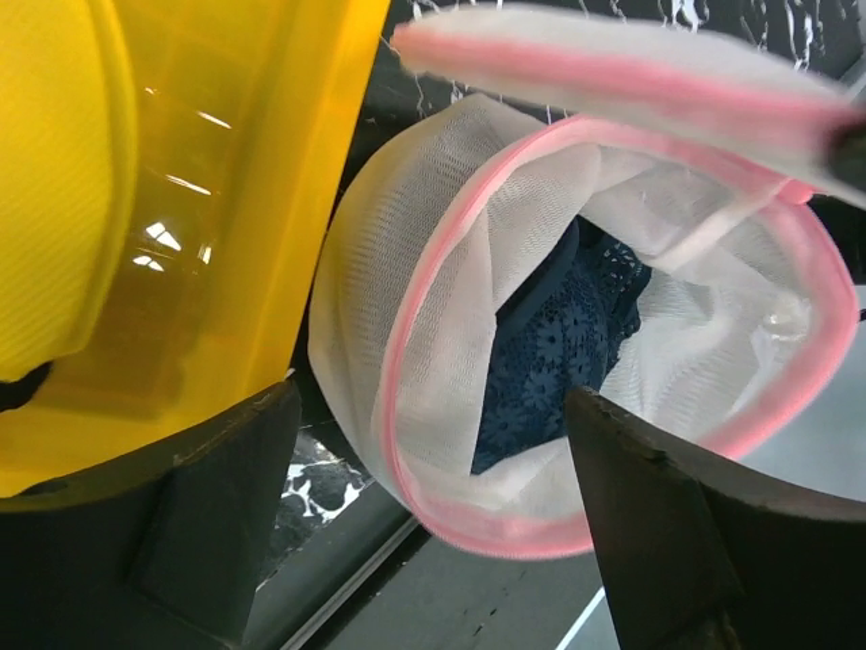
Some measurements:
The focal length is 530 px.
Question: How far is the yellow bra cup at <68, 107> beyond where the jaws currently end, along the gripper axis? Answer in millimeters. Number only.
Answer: 40

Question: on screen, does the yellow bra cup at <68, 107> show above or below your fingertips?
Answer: Above.

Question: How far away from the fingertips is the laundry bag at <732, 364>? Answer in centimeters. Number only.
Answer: 11.1

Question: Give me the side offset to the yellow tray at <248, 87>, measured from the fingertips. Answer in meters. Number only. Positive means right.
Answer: -0.068

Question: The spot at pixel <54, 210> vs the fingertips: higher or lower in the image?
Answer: Higher.

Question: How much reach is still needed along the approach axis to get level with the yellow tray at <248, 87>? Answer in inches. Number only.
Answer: 4.4

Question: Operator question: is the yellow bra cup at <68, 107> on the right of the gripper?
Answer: No.

